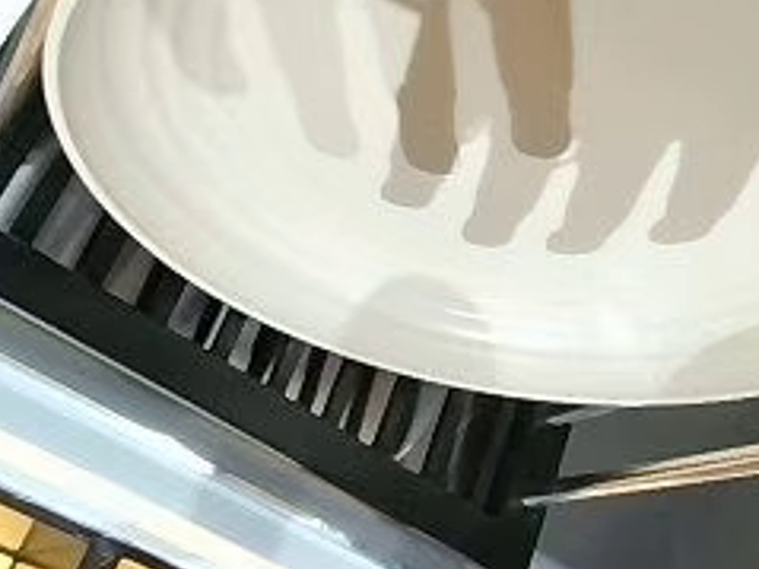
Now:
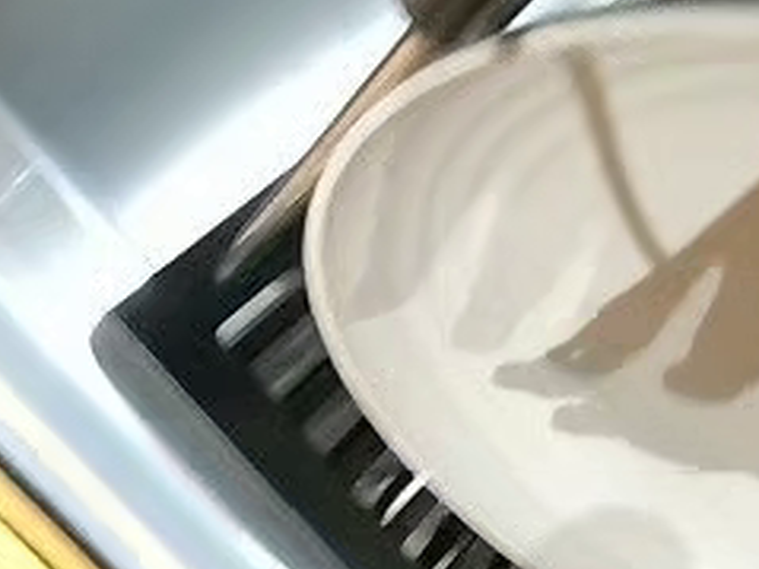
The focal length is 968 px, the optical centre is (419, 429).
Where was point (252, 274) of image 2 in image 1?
[4, 158]
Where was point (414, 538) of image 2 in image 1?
[236, 356]
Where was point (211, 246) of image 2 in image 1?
out of view
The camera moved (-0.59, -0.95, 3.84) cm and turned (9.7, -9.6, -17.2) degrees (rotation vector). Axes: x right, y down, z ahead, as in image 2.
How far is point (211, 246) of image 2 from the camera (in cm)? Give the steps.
In image 1: out of view, so can't triangulate
Depth ≈ 20.7 cm
